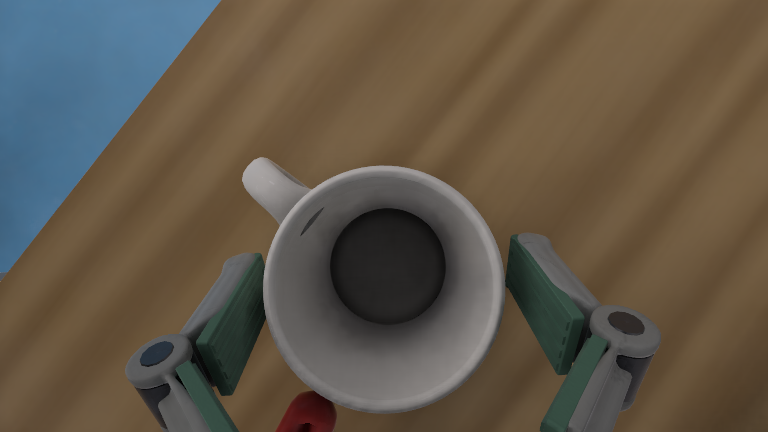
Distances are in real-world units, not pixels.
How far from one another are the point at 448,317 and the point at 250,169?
106 mm

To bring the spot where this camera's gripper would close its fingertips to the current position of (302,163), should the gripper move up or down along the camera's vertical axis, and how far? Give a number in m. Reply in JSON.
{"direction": "up", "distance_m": 0.054}

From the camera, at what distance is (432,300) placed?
194 mm

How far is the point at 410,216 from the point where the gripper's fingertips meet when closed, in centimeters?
6.8

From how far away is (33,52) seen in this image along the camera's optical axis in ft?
3.611

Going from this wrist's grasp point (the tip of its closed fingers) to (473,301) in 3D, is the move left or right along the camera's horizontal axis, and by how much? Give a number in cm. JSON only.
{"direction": "right", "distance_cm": 3.3}

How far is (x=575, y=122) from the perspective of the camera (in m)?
0.206

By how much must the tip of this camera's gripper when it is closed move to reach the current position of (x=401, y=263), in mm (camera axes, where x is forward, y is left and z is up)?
(61, -9, -7)

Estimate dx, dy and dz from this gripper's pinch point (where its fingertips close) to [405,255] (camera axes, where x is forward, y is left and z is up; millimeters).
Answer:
(61, -11, -3)

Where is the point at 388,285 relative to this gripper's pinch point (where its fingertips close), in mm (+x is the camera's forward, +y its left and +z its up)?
(60, -1, -20)

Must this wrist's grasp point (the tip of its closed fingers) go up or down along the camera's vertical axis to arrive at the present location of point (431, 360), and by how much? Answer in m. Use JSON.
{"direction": "down", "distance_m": 0.034}

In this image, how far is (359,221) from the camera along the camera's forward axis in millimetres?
198

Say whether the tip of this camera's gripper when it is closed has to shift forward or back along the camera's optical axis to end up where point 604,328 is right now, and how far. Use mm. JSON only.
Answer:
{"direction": "back", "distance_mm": 51}

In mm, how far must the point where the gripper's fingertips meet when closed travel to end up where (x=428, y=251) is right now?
66

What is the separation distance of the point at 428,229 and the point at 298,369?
0.113 m

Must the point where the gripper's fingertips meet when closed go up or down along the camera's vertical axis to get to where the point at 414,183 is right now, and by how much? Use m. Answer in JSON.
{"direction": "up", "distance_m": 0.032}

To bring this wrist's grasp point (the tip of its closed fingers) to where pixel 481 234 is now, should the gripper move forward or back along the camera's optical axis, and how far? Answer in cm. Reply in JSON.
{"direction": "back", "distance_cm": 2.7}

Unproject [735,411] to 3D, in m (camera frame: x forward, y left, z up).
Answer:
(0.191, -0.203, -0.113)

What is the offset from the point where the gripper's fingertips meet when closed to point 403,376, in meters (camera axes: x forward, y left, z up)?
(-0.013, -0.006, -0.038)

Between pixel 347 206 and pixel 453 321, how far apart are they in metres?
0.069
